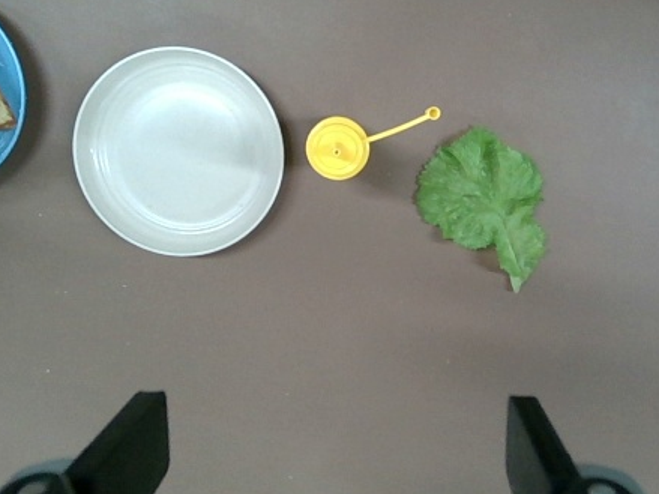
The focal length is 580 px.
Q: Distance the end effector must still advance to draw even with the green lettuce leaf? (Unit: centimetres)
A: 41.8cm
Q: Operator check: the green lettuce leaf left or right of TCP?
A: right
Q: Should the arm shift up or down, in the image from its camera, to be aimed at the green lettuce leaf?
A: up
